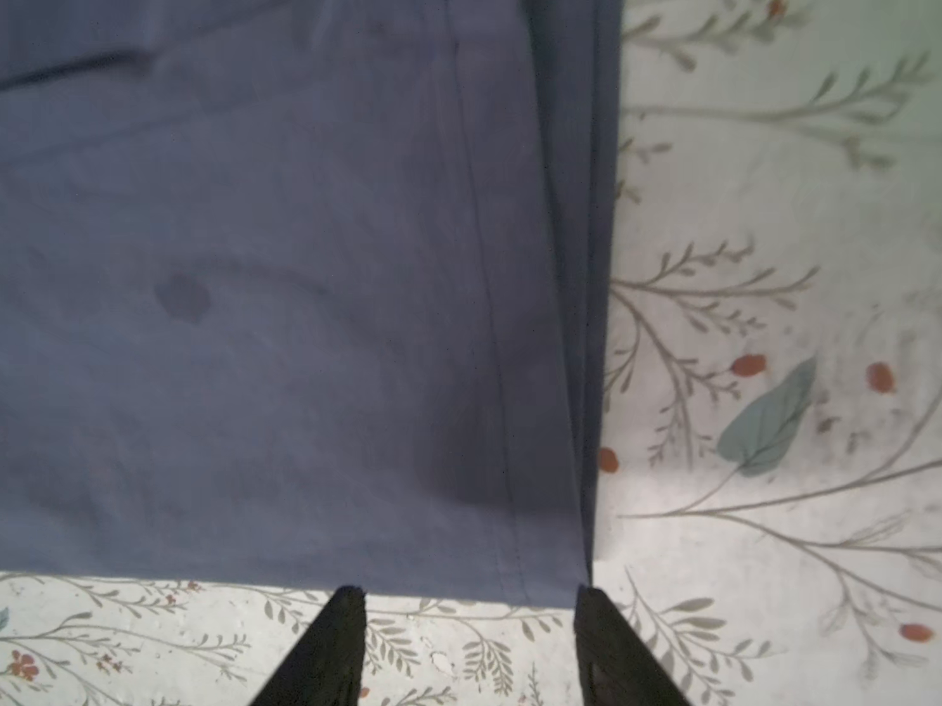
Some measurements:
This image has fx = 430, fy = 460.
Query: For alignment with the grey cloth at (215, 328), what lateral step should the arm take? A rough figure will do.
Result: Left by 7 cm.
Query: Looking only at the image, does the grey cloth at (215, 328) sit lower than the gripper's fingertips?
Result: Nope.
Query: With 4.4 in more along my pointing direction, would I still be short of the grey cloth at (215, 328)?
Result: Nope.
